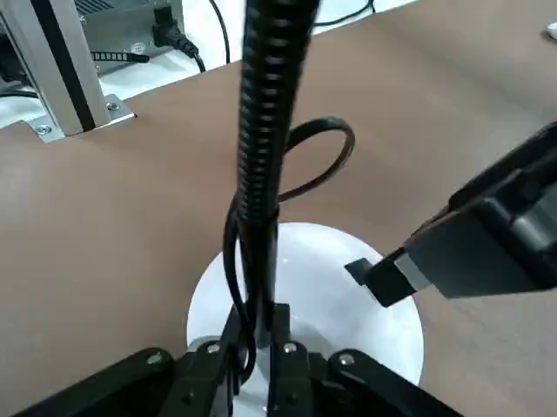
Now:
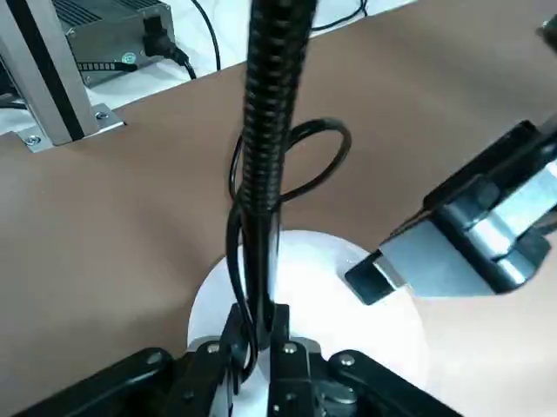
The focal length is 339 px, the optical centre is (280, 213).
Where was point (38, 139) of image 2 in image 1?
[49, 129]
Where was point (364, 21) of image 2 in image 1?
[371, 18]
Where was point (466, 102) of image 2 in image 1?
[474, 104]
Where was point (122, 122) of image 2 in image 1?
[133, 114]
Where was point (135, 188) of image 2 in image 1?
[147, 180]
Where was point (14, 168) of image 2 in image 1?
[25, 157]
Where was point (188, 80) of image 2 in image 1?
[197, 72]
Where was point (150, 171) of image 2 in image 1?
[162, 164]
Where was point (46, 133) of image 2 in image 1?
[57, 123]
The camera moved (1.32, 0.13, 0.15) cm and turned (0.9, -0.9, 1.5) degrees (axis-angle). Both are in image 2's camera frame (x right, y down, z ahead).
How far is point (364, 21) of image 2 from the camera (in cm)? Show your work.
Same point in image 1: (371, 18)
Lens distortion: small
Without the rotation = (371, 18) rotated by (-0.9, 0.9, -1.5) degrees = (371, 22)
Shift in x = 371 - 364 = 7 px, too small to triangulate
Depth ~ 54.6 cm
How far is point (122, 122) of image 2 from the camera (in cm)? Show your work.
Same point in image 1: (133, 114)
Lens distortion: small
Without the rotation = (133, 114) rotated by (-0.9, 0.9, -1.5) degrees = (137, 124)
Shift in x = 137 - 122 = 15 px
Pixels from centre = 137 - 280 = -143 px
Depth = (focal length * move right - pixels from centre * move ahead) / shift = (339 * 1.32 - (-143) * 0.15) / 15 = (447.48 - (-21.45)) / 15 = 468.93 / 15 = 31.3 cm
